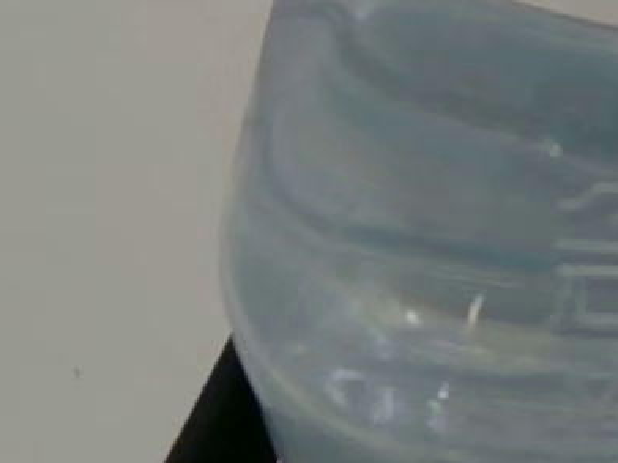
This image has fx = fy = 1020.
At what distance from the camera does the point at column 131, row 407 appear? 0.206m.
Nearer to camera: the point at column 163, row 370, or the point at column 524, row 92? The point at column 163, row 370.
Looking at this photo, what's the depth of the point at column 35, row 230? 0.241m.
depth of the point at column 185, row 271 0.229m.
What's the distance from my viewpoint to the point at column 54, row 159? 0.257m.
